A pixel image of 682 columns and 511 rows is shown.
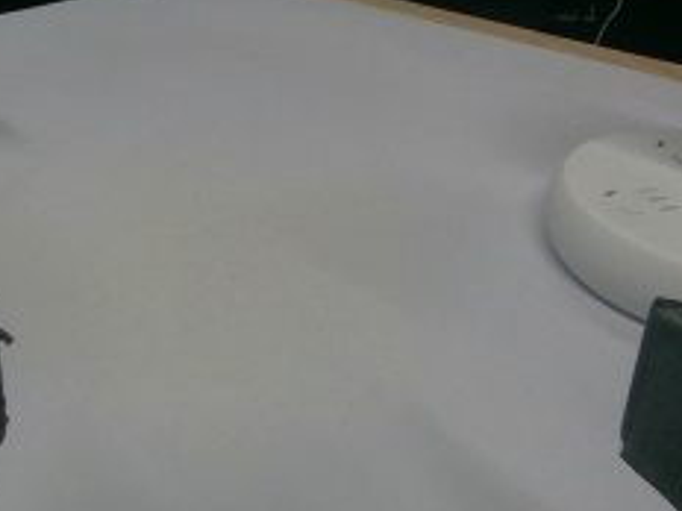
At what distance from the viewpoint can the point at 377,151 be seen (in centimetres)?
34.1

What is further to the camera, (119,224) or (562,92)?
(562,92)

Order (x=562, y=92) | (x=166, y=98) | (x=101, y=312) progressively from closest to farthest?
(x=101, y=312) < (x=166, y=98) < (x=562, y=92)

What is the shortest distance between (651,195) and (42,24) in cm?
46.1

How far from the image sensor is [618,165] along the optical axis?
27.4 cm

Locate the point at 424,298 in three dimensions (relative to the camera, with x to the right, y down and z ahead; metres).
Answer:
(0.030, 0.016, 0.243)

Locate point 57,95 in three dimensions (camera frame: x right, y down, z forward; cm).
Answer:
(-17.7, -10.0, 38.1)

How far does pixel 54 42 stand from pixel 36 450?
15.17 inches

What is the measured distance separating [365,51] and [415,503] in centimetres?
36.5

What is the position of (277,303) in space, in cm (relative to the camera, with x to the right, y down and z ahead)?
(-2.4, 1.8, 23.5)

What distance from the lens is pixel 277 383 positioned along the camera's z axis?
0.202 meters

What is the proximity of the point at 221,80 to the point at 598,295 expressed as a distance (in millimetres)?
270

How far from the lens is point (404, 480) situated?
17.7 centimetres

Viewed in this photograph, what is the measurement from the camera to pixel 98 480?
0.167m

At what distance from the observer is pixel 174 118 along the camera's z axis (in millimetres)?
361

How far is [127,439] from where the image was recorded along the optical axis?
17.9 centimetres

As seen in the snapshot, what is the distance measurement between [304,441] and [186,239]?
115mm

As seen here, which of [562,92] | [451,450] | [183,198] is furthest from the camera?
[562,92]

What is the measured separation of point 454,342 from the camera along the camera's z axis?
225 mm

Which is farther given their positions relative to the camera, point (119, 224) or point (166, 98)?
point (166, 98)

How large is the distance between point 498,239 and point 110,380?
16.8cm

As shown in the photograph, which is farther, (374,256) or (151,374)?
(374,256)

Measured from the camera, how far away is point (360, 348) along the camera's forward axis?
21.9 centimetres
